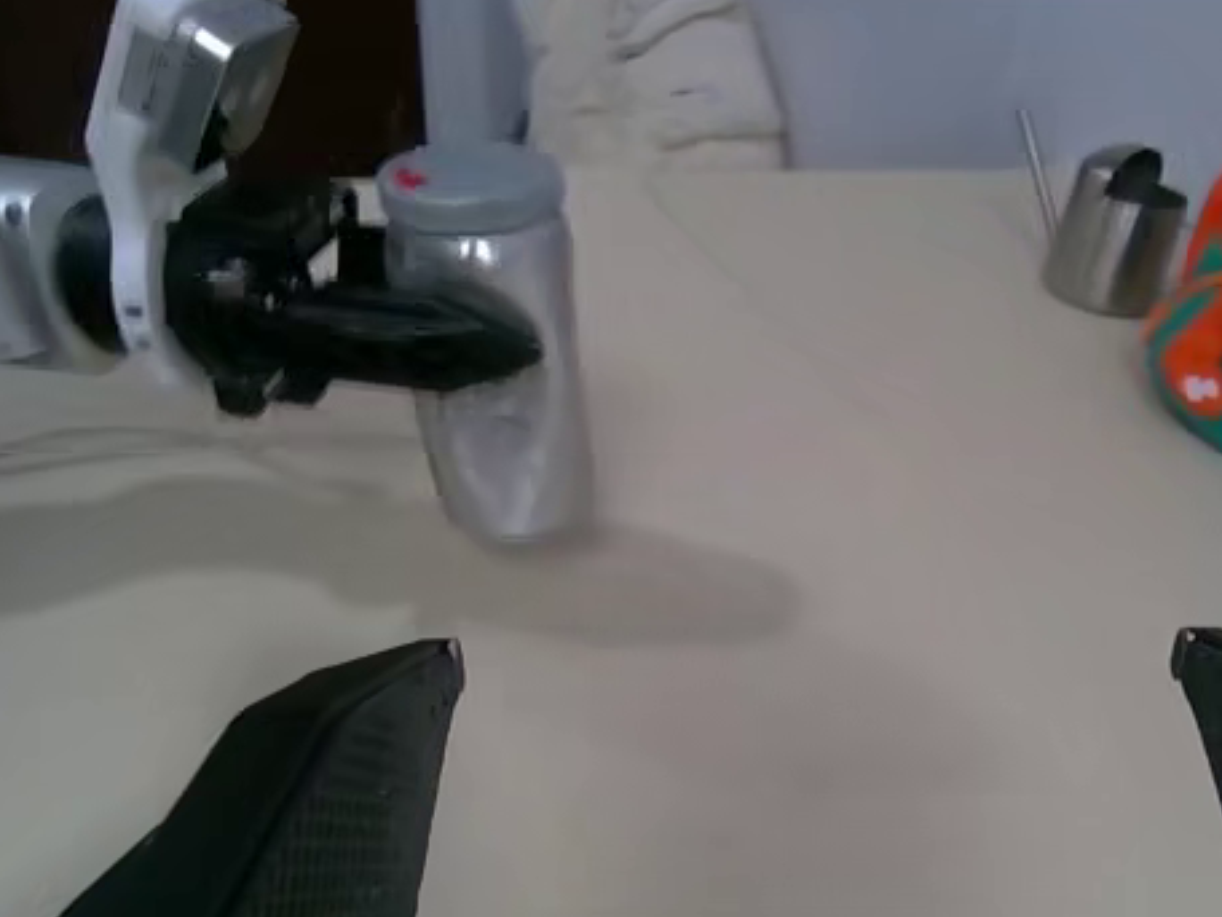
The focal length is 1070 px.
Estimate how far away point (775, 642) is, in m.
0.39
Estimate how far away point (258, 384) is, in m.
0.31
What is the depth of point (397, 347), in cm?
30.3
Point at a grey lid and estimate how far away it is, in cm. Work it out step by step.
Pixel: (486, 186)
Edge pixels: (381, 193), (564, 185)
Size in the image = sqrt((564 - 381)^2 + (193 - 185)^2) = 183 px
True size: about 5.3 cm
Distance from the camera = focal length * true size / size in the image = 1070 * 5.3 / 183 = 31.0 cm
